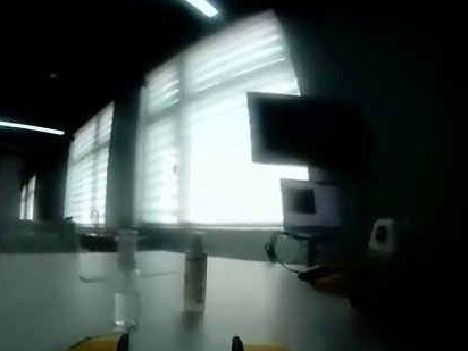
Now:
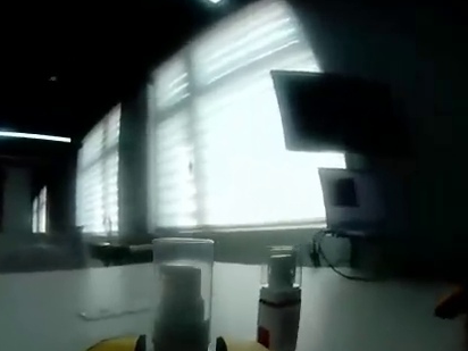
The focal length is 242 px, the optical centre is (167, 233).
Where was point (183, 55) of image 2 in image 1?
[177, 61]
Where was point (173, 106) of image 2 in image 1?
[163, 110]
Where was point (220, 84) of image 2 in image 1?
[208, 93]
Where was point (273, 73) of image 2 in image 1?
[248, 94]
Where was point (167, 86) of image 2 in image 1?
[159, 91]
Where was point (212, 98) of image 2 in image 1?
[200, 106]
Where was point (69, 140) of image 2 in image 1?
[62, 133]
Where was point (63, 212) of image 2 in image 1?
[51, 202]
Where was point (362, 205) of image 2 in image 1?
[319, 212]
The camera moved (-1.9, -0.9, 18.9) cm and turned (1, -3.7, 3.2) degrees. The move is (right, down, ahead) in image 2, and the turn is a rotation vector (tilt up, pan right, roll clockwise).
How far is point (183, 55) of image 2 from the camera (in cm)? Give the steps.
Match in image 1: (177, 61)
Lens distortion: too large to triangulate
Depth ≈ 196.5 cm
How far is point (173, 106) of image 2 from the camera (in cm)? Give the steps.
Match in image 1: (163, 110)
Lens distortion: too large to triangulate
Depth ≈ 209.7 cm
